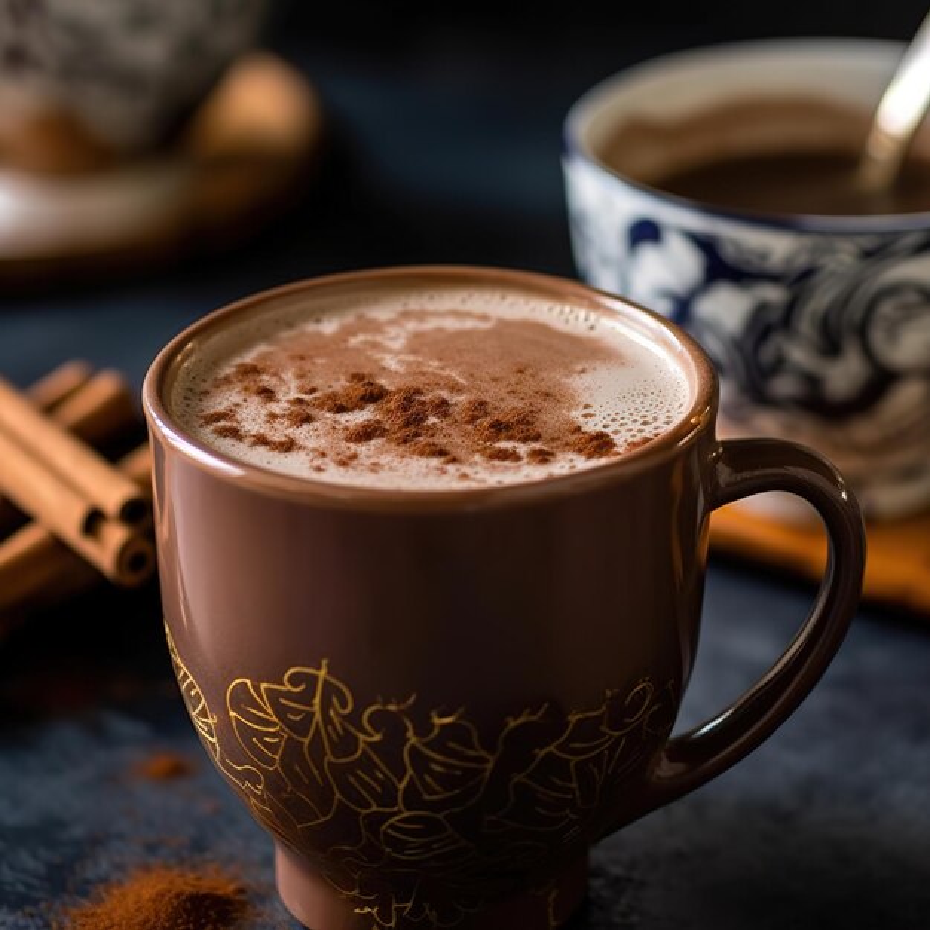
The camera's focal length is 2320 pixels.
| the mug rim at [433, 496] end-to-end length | 86 millimeters |
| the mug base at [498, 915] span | 51 millimeters |
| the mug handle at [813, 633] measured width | 30 millimeters |
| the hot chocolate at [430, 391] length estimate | 84 millimeters |
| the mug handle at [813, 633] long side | 60 millimeters |
